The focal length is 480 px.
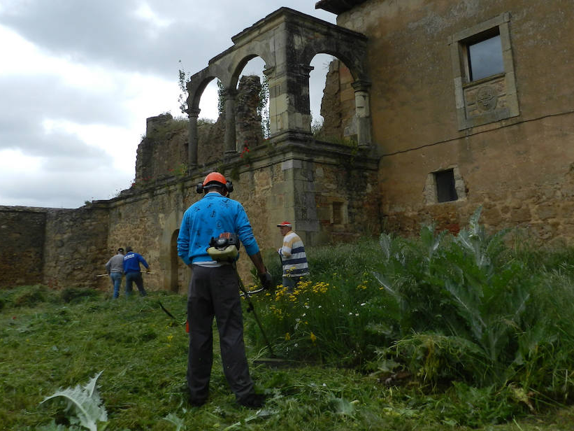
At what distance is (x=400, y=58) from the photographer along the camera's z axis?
11.7 meters

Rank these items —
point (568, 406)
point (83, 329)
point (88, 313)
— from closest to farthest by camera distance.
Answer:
point (568, 406), point (83, 329), point (88, 313)

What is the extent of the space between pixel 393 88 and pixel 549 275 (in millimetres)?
8226

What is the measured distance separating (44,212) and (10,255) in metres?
1.87

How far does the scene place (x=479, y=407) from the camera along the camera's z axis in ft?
9.98

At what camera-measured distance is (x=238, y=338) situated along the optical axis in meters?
3.76

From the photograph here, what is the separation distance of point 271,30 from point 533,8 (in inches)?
215

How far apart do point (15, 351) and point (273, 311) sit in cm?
306

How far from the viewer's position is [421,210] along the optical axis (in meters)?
11.1

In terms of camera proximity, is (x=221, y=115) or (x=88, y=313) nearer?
(x=88, y=313)

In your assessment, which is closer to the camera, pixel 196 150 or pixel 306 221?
pixel 306 221

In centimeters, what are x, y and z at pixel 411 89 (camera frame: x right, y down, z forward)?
(296, -300, 1148)

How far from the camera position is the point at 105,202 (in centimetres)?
1722

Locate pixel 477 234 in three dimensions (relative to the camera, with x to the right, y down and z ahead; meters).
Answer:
(1.57, 0.15, 3.97)

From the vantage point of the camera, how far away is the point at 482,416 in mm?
2938

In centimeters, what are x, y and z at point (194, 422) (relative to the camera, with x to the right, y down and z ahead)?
(-62, 140, 329)

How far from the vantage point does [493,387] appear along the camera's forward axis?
3.18 meters

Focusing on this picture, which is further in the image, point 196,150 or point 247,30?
point 196,150

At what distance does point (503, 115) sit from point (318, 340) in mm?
7249

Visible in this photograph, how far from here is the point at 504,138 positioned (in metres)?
9.82

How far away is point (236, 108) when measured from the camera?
548 inches

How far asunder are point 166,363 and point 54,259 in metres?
14.0

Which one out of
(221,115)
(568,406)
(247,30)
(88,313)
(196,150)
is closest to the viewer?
(568,406)
